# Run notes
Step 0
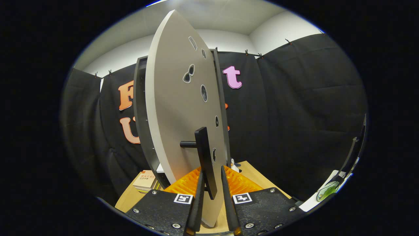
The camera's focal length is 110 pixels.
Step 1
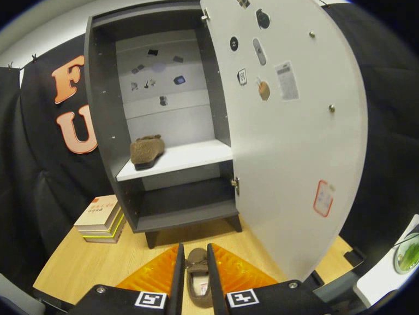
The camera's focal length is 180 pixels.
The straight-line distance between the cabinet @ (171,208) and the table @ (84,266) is 428 millimetres.
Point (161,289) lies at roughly 64 millimetres from the camera.
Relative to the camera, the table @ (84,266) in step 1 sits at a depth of 401 millimetres.
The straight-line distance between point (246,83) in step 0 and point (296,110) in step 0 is 528 millimetres.
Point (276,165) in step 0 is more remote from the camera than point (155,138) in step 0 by 799 millimetres.
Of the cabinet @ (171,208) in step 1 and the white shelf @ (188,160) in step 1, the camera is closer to the white shelf.
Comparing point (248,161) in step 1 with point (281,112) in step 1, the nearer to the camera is point (281,112) in step 1.
